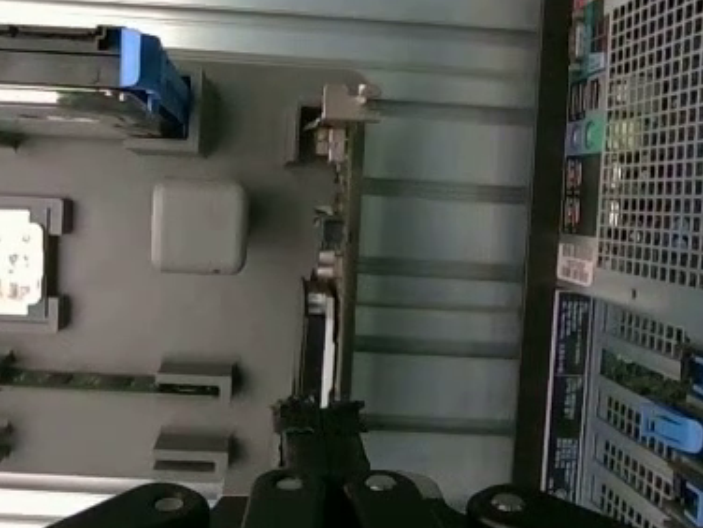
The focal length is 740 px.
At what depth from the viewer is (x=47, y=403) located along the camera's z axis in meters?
0.36

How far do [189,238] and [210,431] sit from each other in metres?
0.18

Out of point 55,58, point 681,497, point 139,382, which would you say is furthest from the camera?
point 139,382

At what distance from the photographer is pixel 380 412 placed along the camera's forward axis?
38.7 centimetres

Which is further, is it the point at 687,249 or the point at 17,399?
the point at 17,399

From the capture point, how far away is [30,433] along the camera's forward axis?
1.182 feet

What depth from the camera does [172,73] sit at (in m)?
0.26

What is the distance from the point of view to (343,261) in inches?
11.42

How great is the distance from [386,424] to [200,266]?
194 mm

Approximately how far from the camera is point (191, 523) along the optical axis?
100 mm

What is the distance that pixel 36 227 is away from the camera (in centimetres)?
33.6

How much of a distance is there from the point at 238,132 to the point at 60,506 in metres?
0.21

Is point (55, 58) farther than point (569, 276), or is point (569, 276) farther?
point (569, 276)

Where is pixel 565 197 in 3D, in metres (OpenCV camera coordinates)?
(0.102, -0.033, 0.364)

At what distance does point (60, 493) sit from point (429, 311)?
21.0 cm

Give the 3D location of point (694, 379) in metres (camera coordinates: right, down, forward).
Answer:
(0.112, 0.037, 0.256)

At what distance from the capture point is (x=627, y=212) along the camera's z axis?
307 mm
